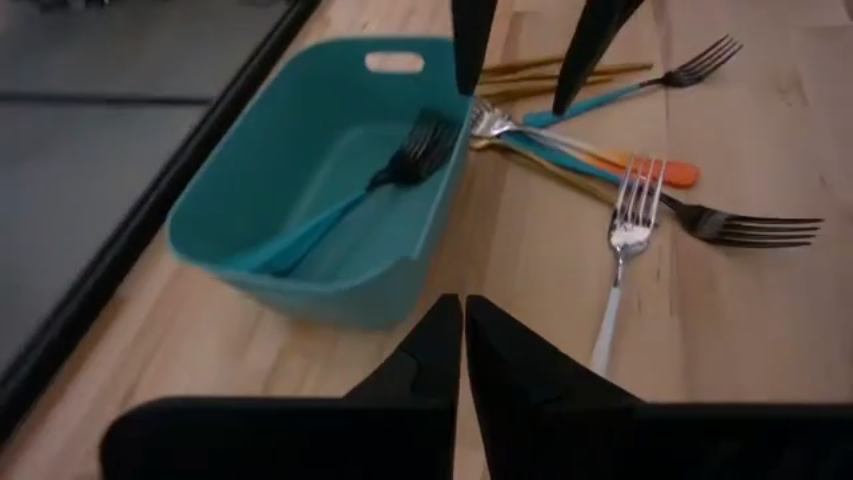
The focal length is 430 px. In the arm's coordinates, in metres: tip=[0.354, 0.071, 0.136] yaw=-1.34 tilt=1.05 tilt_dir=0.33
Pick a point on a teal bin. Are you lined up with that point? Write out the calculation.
Teal bin: pixel (317, 134)
Spot straight below the gripper: (501, 458)
Offset right in the picture: about -0.122 m
Offset up in the picture: about 0.242 m
Picture right, in the arm's axes = (cos(yaw), sin(yaw)) = (cos(-1.34), sin(-1.34)) = (0.229, -0.973)
Picture up, in the arm's axes = (-sin(yaw), cos(yaw)) = (0.973, 0.229)
Move = offset right * picture right + offset up * picture up = -0.122 * (0.229, -0.973) + 0.242 * (0.973, 0.229) = (0.208, 0.174) m
Goal = tip + move = (0.354, 0.071) + (0.208, 0.174) = (0.562, 0.245) m
Distance to move = sqrt(0.208^2 + 0.174^2) = 0.271 m
Lined up (within 0.02 m)? 0.271 >= 0.02, so no
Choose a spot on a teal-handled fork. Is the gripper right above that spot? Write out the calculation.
Teal-handled fork: pixel (691, 74)
Spot straight below the gripper: (501, 458)
Offset right in the picture: about 0.185 m
Offset up in the picture: about 0.272 m
Picture right, in the arm's axes = (cos(yaw), sin(yaw)) = (cos(-1.34), sin(-1.34)) = (0.229, -0.973)
Picture up, in the arm's axes = (-sin(yaw), cos(yaw)) = (0.973, 0.229)
Move = offset right * picture right + offset up * picture up = 0.185 * (0.229, -0.973) + 0.272 * (0.973, 0.229) = (0.307, -0.118) m
Goal = tip + move = (0.354, 0.071) + (0.307, -0.118) = (0.661, -0.047) m
Distance to move = sqrt(0.307^2 + (-0.118)^2) = 0.329 m
Lined up (within 0.02 m)? 0.329 >= 0.02, so no
